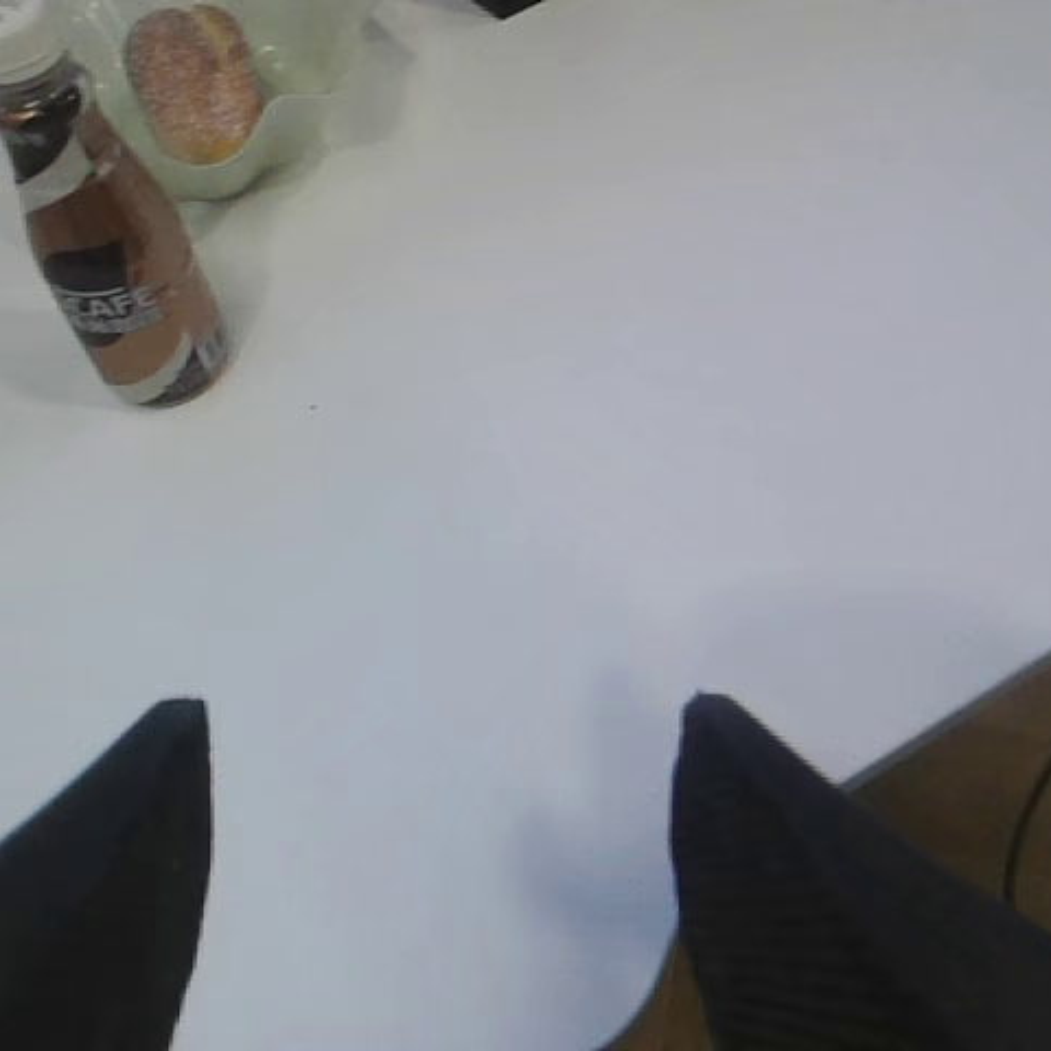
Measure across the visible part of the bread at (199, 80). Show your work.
Actual size ≈ 5.6 cm
Edge pixels: (143, 105), (250, 59)
Size in pixels = √((250 - 143)² + (105 - 59)²) = 116 px
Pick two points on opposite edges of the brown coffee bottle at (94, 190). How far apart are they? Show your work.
Actual size ≈ 4.7 cm
Edge pixels: (26, 225), (143, 166)
Size in pixels = √((143 - 26)² + (225 - 166)²) = 131 px
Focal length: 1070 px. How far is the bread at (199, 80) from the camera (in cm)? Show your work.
Depth = focal length · actual size / size in pixels = 1070 · 5.6 / 116 = 51.7 cm
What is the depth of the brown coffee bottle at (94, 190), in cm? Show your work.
Depth = focal length · actual size / size in pixels = 1070 · 4.7 / 131 = 38.4 cm
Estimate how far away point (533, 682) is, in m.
0.362
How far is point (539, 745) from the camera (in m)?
0.348
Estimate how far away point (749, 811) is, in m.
0.093
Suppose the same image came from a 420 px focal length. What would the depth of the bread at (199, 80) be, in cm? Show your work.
Depth = focal length · actual size / size in pixels = 420 · 5.6 / 116 = 20.3 cm
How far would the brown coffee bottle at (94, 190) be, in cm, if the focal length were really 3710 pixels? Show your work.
Depth = focal length · actual size / size in pixels = 3710 · 4.7 / 131 = 133.1 cm
